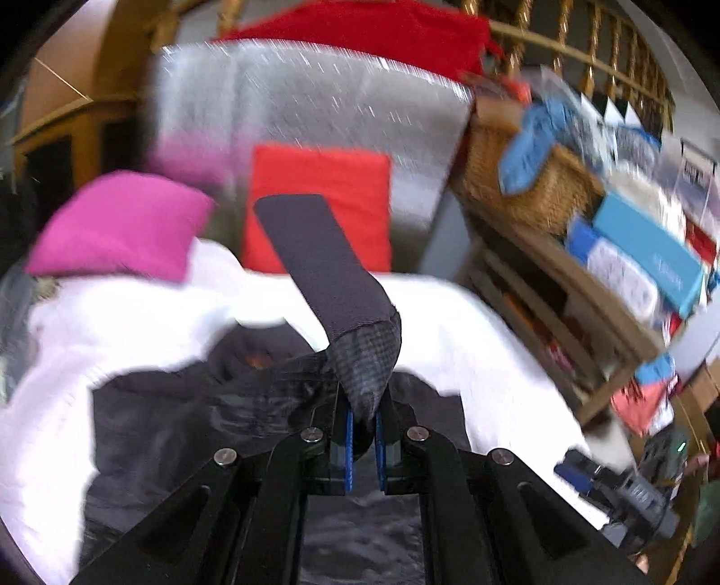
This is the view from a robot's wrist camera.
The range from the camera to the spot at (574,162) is 400 millimeters.
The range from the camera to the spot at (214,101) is 521 millimeters.
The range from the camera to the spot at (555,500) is 40 millimeters.
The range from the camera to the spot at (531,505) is 43 millimeters.
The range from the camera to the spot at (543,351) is 741 millimeters.
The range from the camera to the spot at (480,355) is 520 millimeters.
